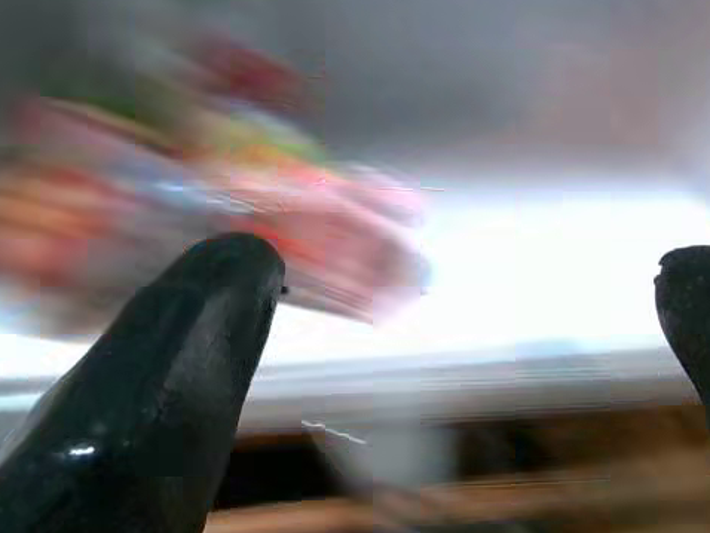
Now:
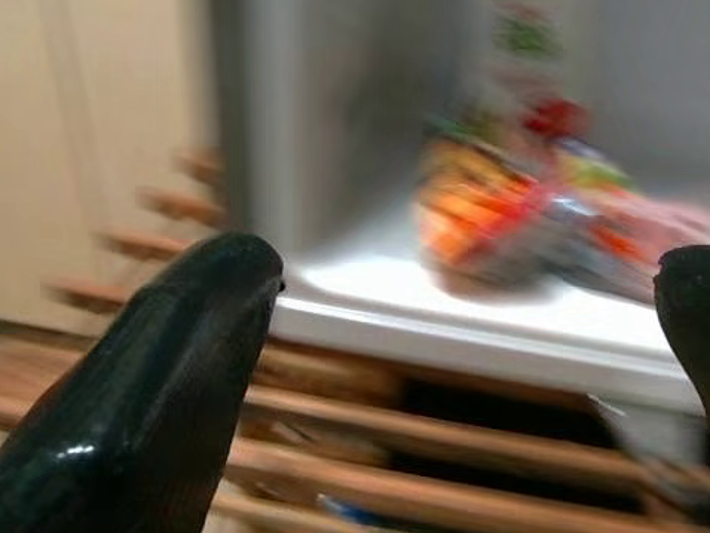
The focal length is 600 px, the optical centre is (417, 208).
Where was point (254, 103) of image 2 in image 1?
out of view
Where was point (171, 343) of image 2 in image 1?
on the gripper
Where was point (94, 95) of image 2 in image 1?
out of view
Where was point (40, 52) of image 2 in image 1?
out of view
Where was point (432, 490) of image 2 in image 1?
out of view
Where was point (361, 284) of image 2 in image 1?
hidden
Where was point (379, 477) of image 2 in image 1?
out of view
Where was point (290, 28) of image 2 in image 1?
out of view
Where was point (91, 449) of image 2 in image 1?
on the gripper
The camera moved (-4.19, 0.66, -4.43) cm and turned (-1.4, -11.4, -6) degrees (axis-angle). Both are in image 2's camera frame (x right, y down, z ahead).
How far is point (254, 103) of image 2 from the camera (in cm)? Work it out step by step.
Same point in image 1: out of view, so can't triangulate
Estimated depth ≈ 22.5 cm
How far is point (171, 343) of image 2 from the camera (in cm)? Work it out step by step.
Same point in image 1: it moves with the camera, so can't triangulate
Estimated depth ≈ 6.6 cm
